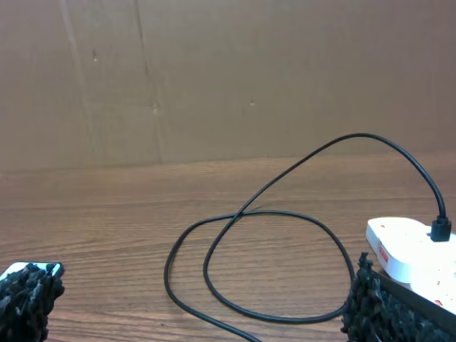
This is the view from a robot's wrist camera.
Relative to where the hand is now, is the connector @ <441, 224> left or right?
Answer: right
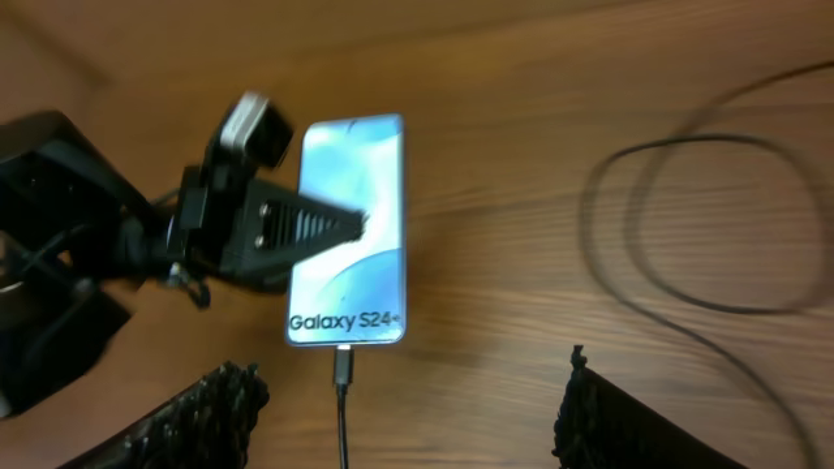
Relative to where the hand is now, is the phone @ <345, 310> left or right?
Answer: left
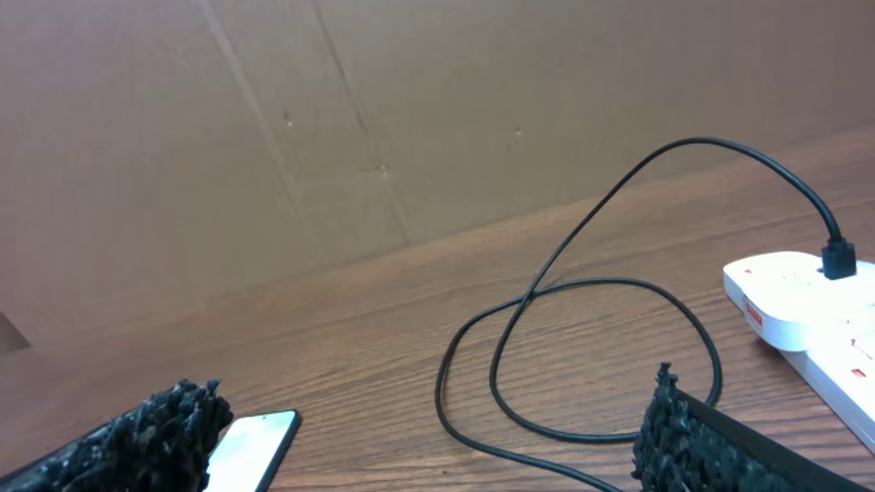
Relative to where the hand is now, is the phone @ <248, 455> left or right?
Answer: left
